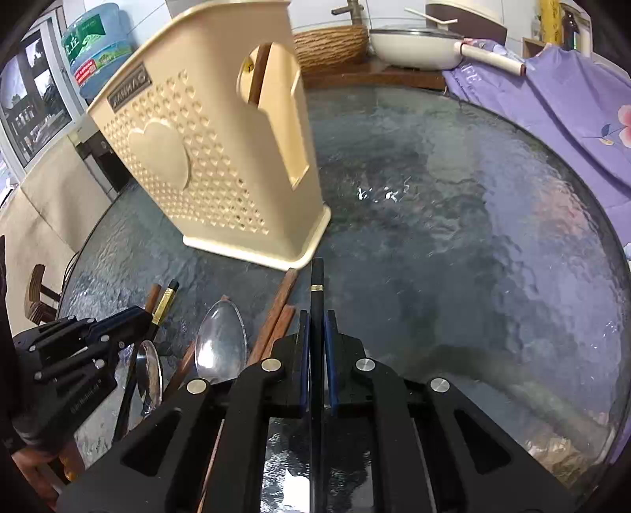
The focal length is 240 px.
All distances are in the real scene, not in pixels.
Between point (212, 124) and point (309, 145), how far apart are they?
0.07 m

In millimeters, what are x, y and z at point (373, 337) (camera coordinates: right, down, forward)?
(32, 46, 127)

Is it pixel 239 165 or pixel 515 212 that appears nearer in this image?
pixel 239 165

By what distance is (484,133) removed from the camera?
0.24 metres

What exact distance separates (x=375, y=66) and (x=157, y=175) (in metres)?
0.71

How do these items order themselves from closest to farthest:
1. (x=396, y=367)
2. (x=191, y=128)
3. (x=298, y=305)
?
1. (x=191, y=128)
2. (x=396, y=367)
3. (x=298, y=305)

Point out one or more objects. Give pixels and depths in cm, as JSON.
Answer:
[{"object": "black chopstick", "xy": [316, 300], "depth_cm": 12.9}]

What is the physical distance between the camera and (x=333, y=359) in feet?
0.26

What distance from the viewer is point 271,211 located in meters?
0.12

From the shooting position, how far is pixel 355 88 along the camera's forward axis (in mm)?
417

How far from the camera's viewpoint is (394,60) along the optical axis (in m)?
0.48

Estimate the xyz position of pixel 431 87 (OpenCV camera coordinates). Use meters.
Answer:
(0.302, -0.434, 0.465)

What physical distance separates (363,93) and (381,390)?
48.2cm

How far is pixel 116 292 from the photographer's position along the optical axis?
194mm

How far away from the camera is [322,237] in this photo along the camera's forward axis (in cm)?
17.8

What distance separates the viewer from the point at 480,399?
89 mm

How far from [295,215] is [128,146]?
0.409ft

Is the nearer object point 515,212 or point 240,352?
point 240,352
